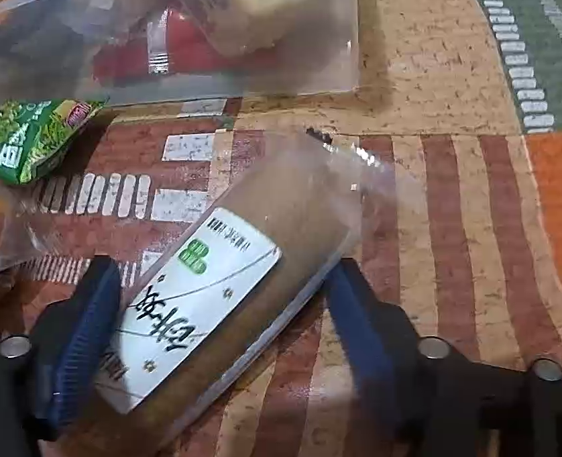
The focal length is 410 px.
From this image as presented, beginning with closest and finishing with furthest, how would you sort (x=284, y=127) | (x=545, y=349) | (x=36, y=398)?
(x=36, y=398), (x=545, y=349), (x=284, y=127)

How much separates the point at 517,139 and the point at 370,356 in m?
0.11

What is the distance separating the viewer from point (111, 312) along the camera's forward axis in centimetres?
9.9

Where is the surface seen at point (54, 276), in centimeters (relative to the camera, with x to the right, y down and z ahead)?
(-8.4, 2.1, 14.0)

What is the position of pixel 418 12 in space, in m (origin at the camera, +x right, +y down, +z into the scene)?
(0.069, -0.099, 0.171)

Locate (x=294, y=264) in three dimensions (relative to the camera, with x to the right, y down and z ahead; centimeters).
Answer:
(0.3, 0.9, 10.8)

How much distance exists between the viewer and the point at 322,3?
0.12m

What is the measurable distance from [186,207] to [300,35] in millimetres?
73

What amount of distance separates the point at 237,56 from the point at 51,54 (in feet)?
0.26

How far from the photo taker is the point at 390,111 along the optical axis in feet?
0.51

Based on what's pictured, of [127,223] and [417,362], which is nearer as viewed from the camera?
[417,362]

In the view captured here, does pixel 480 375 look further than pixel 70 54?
No

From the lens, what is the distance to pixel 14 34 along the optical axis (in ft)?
0.43

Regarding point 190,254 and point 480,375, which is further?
point 190,254

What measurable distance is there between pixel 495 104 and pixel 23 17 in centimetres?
19.3

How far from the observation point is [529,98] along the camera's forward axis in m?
0.15

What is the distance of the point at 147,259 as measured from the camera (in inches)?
5.41

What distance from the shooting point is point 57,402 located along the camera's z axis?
0.07 m

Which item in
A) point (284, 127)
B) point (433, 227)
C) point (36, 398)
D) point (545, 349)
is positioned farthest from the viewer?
point (284, 127)

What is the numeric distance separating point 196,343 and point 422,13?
17.3 centimetres

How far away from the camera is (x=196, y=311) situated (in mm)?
99

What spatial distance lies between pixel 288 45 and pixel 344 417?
4.83 inches

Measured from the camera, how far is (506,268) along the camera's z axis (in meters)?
0.12
